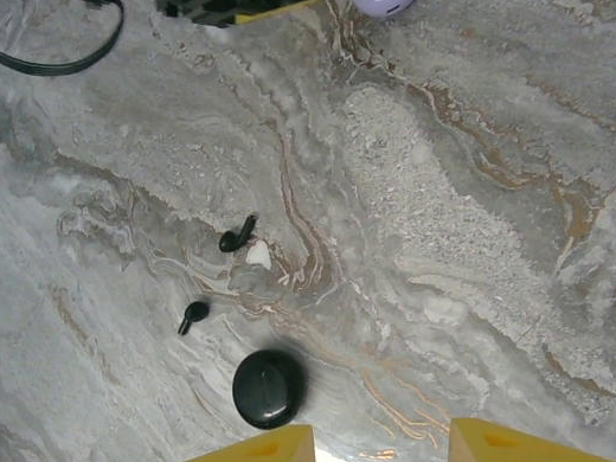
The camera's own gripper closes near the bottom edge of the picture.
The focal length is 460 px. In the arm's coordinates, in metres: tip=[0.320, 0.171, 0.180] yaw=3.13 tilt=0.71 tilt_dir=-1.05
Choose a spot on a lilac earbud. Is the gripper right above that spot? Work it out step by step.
Lilac earbud: at (391, 2)
Where the gripper would land: (505, 373)
Error right in the picture ≈ -0.053 m
Error up in the picture ≈ 0.215 m
Picture right, in the arm's axes = (cos(yaw), sin(yaw)) = (cos(3.13), sin(3.13)) = (-1.000, 0.012)
Picture up, in the arm's axes = (-sin(yaw), cos(yaw)) = (-0.012, -1.000)
Move = error right * picture right + error up * picture up = -0.053 * (-1.000, 0.012) + 0.215 * (-0.012, -1.000) = (0.050, -0.216) m
Goal = tip + move = (0.320, 0.171) + (0.050, -0.216) = (0.370, -0.045) m
Length of the move = sqrt(0.050^2 + (-0.216)^2) = 0.222 m
Lined up (within 0.02 m)? 0.222 >= 0.02, so no
